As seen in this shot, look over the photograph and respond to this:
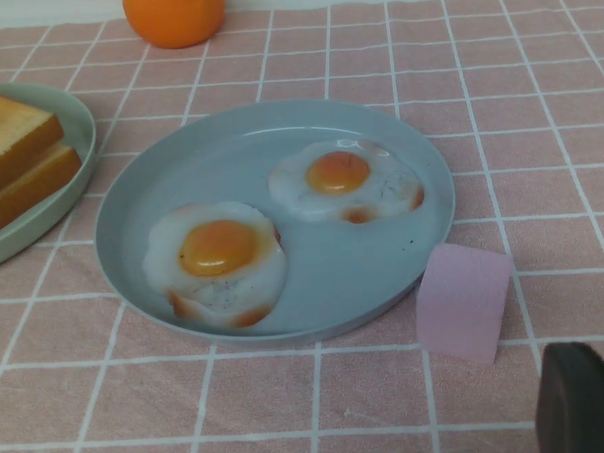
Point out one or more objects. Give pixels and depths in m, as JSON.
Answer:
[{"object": "pink block", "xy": [463, 299], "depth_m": 0.244}]

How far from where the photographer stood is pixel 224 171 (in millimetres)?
367

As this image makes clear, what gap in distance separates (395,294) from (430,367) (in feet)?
0.116

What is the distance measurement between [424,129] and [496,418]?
20.4 cm

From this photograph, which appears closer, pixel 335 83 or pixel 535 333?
pixel 535 333

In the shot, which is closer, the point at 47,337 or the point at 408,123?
the point at 47,337

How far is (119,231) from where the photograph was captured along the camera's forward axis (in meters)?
0.333

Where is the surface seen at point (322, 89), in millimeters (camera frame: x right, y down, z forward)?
(15, -96, 435)

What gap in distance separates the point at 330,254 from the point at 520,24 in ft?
0.936

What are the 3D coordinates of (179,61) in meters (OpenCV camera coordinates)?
(-0.093, -0.126, 0.484)

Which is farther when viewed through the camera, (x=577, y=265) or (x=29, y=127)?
(x=29, y=127)

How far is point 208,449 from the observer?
24.4 centimetres

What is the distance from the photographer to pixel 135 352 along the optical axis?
28.5 cm

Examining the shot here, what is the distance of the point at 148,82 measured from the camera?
0.466 m

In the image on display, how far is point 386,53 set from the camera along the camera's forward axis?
46.2 centimetres

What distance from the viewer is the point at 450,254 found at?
259mm

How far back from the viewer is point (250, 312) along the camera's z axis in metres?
0.288
